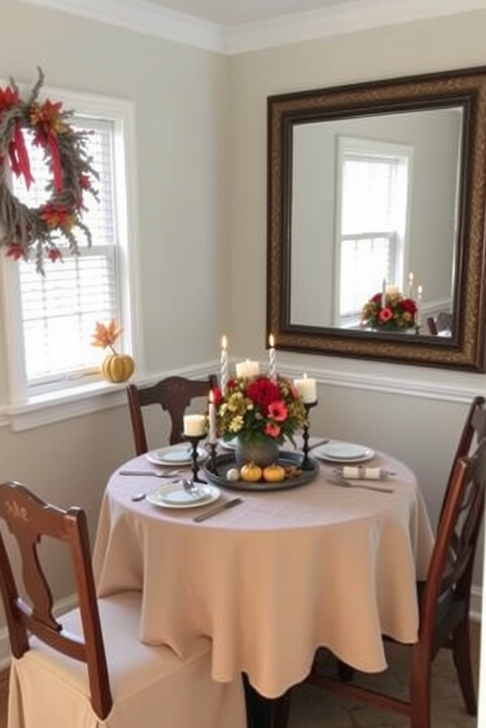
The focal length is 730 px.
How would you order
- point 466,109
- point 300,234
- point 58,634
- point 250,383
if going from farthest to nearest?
point 300,234
point 466,109
point 250,383
point 58,634

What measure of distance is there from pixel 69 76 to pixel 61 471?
5.29 ft

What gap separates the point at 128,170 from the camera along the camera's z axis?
3.23 meters

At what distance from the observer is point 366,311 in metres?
3.45

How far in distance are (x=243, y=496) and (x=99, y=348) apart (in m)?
1.23

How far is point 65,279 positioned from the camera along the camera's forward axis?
3098 millimetres

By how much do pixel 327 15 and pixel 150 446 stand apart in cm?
214

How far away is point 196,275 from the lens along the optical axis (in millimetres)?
3688

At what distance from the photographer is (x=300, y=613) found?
2049 millimetres

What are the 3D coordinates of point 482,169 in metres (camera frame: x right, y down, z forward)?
(0.97, -0.79, 2.97)

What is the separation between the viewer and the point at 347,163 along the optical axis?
11.3 feet

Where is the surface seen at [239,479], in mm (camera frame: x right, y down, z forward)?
(-11, 381, 2421)

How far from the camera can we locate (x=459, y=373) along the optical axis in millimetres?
3185

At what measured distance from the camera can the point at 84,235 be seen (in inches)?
123

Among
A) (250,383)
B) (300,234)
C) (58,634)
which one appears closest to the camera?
(58,634)

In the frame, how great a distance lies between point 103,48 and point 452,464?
7.55ft

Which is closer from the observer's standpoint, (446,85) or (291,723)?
(291,723)

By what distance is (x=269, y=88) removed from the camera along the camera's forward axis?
11.7ft

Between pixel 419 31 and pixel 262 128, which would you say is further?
pixel 262 128

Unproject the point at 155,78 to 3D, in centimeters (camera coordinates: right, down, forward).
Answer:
(-39, -129, 332)

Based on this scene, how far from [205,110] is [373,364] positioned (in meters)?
1.49

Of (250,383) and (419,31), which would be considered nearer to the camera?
(250,383)

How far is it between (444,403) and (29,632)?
199cm
